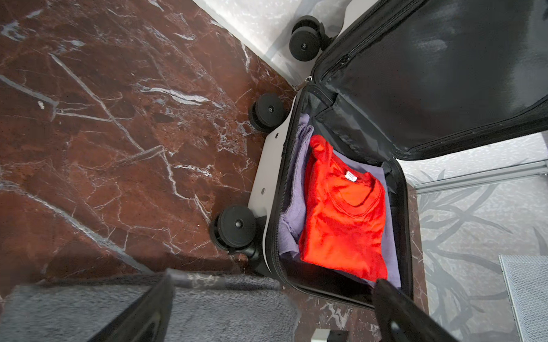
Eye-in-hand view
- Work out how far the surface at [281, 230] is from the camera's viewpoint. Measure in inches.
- Estimated at 11.3 in.
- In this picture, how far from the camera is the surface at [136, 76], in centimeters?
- 29.5 cm, roughly.
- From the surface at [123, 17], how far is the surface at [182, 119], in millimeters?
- Straight line: 158 mm.
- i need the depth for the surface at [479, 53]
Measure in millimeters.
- 304 mm.
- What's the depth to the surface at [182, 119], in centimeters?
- Roughly 32.2 cm.
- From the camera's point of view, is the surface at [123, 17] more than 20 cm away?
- Yes.
